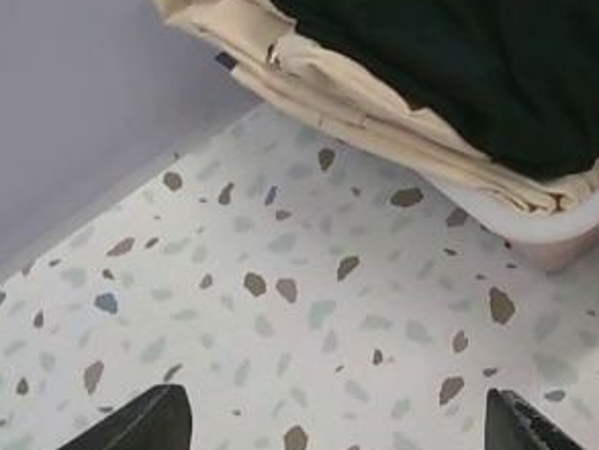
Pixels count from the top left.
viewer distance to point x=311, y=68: 393 millimetres
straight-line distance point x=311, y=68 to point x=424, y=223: 150 millimetres
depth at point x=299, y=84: 427 millimetres
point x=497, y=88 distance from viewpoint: 372 millimetres
